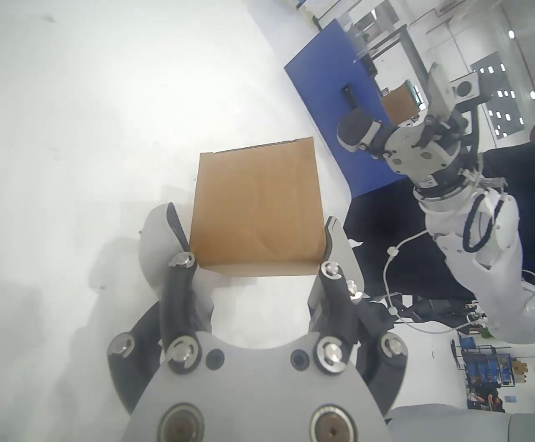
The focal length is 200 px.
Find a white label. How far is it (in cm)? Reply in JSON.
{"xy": [426, 183], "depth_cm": 24.9}
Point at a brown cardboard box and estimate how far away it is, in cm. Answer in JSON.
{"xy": [257, 221], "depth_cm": 10.9}
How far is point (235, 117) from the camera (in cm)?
28.8
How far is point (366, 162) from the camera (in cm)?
51.8
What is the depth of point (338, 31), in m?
0.42
